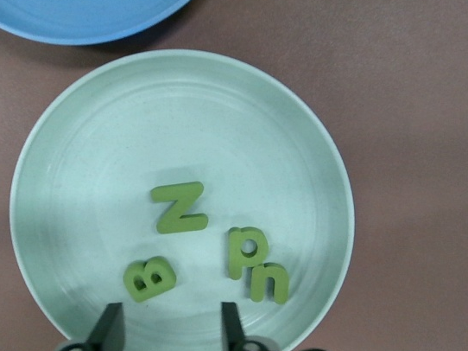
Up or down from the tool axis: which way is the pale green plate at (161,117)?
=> up
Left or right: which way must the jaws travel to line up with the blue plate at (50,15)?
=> left
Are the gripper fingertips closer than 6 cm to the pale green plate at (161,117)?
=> no
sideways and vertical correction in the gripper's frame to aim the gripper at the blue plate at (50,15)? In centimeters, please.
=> 7.0 cm left, 15.9 cm up
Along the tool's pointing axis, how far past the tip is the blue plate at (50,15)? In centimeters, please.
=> about 4.4 cm
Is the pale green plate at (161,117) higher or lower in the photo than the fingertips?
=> higher
